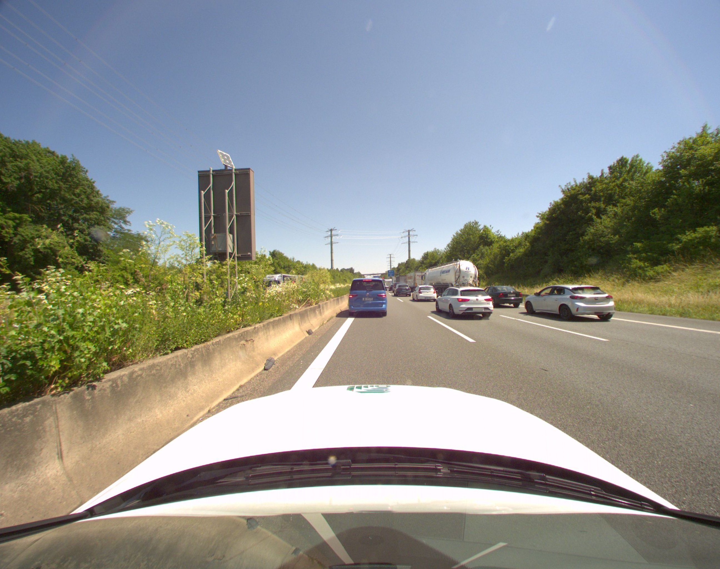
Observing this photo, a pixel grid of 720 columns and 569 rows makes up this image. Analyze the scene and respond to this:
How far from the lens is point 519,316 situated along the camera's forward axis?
1248 centimetres

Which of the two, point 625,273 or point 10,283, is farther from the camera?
point 625,273

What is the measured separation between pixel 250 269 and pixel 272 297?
0.93 metres

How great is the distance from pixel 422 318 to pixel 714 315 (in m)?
11.2

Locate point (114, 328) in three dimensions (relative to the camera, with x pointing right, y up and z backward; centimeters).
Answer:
(-229, -41, -245)

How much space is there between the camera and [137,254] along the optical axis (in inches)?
148

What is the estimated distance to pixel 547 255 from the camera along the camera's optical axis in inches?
1295

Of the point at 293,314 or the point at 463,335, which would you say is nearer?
the point at 293,314

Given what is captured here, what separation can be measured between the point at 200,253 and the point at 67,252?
2.57m

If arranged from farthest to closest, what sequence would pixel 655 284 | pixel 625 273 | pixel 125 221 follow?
1. pixel 125 221
2. pixel 625 273
3. pixel 655 284

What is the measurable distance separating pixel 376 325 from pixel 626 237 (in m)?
25.7

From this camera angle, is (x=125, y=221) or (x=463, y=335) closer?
(x=463, y=335)

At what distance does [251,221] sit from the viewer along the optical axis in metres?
6.24

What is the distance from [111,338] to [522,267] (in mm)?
40612

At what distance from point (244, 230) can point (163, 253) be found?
7.65ft

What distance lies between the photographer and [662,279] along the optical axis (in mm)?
17722

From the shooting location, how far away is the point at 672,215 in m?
19.8

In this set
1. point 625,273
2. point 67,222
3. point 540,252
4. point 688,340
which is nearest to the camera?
point 688,340

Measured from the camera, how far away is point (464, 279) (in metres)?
24.5

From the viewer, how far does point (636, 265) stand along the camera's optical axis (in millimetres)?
19760

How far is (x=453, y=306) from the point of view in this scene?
12.0 meters

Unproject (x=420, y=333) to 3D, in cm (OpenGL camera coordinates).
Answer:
(174, -155, -840)

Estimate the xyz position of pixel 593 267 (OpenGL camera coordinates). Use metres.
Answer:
(20.69, 1.37, -24.39)
